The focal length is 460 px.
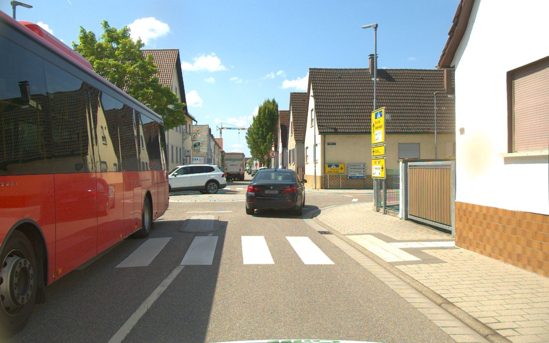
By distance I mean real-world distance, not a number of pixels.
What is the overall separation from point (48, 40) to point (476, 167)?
7.00 m

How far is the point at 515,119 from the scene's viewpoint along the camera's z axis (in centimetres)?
713

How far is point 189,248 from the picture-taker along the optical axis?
875 centimetres

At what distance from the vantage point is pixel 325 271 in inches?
273

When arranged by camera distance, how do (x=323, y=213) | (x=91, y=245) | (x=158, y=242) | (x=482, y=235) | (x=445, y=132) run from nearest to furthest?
(x=91, y=245) < (x=482, y=235) < (x=158, y=242) < (x=323, y=213) < (x=445, y=132)

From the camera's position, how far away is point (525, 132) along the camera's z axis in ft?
22.5

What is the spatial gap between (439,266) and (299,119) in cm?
4136

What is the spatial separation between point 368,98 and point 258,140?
85.5ft

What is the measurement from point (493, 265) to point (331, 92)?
28853 millimetres

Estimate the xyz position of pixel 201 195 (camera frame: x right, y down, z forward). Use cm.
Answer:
(-412, 133, 2443)

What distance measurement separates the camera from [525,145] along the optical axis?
6.89 m

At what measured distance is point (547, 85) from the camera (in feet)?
20.9

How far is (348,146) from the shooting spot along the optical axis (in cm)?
3270

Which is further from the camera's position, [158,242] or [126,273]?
[158,242]

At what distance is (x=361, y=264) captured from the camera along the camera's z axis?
7.53 metres

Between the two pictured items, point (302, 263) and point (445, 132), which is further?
point (445, 132)

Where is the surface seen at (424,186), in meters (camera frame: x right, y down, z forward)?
(3.84, 0.45, 12.16)

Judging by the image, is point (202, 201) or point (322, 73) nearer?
point (202, 201)

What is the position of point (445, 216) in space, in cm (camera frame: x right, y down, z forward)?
(394, 108, 1093)

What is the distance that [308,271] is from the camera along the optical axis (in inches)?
271

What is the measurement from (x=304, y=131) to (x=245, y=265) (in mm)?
33097

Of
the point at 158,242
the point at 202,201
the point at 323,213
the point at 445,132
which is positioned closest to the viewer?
the point at 158,242

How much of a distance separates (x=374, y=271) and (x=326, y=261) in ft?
3.24
